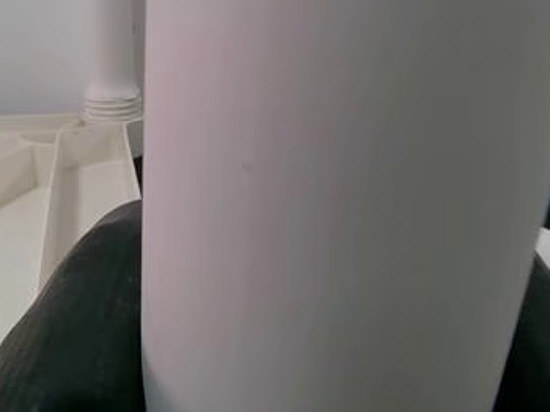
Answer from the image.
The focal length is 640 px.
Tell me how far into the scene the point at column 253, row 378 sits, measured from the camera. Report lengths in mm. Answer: 55
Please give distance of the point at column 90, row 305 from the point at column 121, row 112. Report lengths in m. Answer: 0.461
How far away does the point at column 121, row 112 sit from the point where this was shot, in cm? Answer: 50.2
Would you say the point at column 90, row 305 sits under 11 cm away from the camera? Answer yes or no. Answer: yes
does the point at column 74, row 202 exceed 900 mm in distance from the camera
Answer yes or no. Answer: no
